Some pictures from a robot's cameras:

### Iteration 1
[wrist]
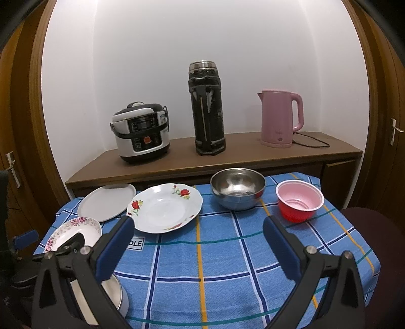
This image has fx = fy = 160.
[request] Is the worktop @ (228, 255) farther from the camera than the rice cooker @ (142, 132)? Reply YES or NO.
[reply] NO
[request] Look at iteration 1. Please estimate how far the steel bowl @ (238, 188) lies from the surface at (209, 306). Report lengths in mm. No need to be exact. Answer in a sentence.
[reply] I'd say 277 millimetres.
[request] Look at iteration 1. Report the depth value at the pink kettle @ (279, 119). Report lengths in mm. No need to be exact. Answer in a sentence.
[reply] Its depth is about 513 millimetres.

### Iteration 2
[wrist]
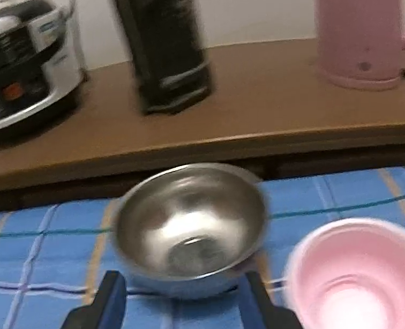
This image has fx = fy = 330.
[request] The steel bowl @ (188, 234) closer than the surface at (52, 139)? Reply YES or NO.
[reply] YES
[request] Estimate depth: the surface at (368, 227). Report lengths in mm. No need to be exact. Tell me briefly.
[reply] 227 millimetres.
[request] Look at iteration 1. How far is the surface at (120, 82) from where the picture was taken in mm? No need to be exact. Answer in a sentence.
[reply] I'd say 657 millimetres.
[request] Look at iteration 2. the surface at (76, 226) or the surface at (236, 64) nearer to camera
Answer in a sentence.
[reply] It's the surface at (76, 226).

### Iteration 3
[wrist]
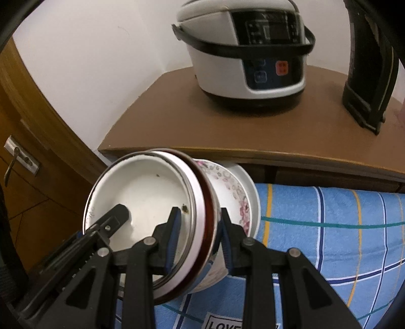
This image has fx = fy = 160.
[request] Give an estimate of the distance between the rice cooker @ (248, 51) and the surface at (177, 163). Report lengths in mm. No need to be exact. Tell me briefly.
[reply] Looks like 158 millimetres.
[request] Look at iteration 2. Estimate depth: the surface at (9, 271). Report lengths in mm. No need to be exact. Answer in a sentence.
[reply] It's 299 millimetres away.
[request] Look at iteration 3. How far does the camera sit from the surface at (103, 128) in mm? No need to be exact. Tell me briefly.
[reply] Estimated at 325 millimetres.
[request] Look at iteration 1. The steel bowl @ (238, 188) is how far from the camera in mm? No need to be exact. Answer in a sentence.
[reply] The depth is 376 millimetres.
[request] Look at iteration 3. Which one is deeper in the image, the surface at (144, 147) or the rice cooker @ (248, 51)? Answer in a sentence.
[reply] That's the surface at (144, 147).
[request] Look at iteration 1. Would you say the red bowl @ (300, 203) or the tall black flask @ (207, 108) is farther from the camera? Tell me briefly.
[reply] Looks like the tall black flask.
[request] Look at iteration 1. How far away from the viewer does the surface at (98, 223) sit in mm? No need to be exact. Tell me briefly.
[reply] 281 millimetres or so.
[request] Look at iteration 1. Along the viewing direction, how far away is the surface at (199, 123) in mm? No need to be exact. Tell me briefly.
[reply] About 487 millimetres from the camera.
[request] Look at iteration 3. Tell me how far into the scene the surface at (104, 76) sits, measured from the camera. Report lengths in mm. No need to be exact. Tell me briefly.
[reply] 285 millimetres.
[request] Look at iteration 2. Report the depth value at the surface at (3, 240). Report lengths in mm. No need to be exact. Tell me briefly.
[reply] 340 millimetres from the camera.
